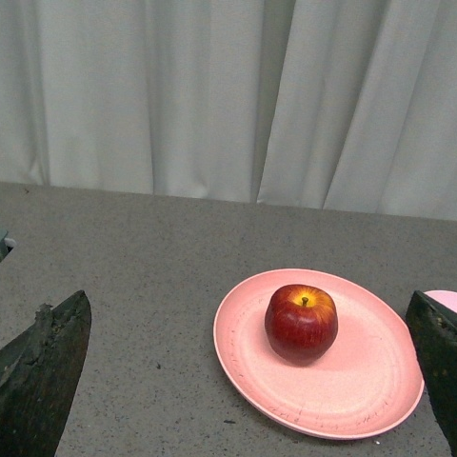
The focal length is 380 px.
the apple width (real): 74 millimeters.
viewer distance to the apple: 381 millimeters.
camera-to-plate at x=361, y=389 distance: 395 millimeters.
